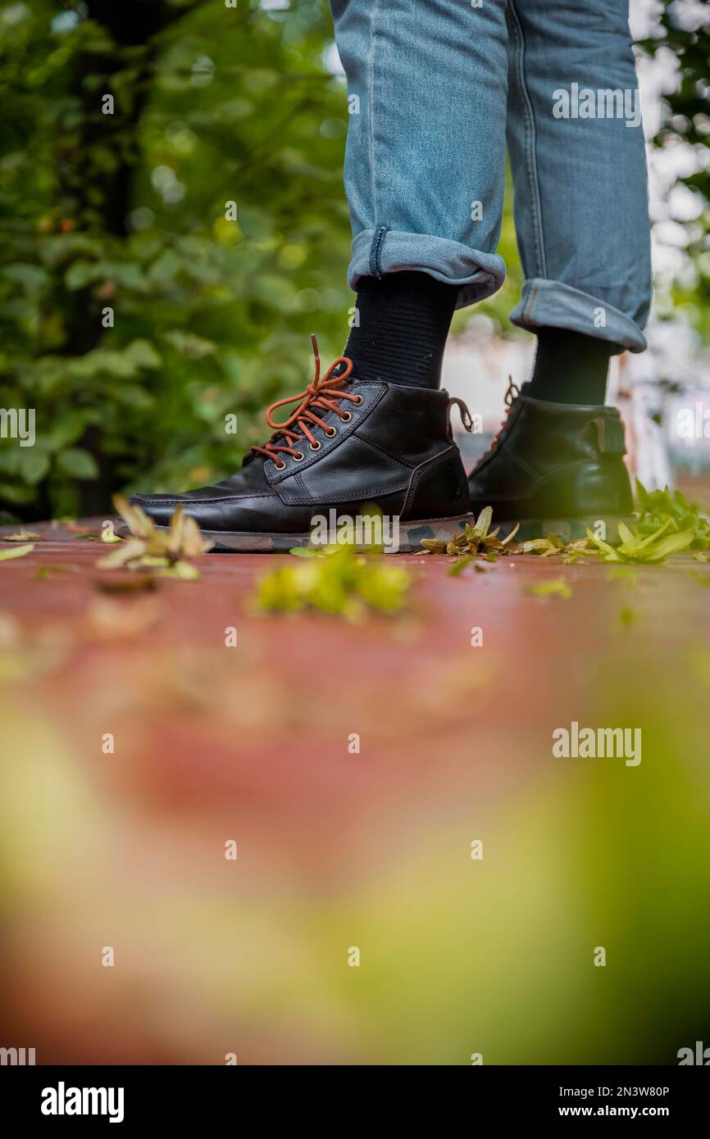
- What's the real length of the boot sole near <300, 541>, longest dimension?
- The length of the boot sole near <300, 541> is about 1.0 feet.
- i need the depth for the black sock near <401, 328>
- The image puts the black sock near <401, 328> at a depth of 4.4 feet.
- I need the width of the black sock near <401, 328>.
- The real width of the black sock near <401, 328> is roughly 0.3 feet.
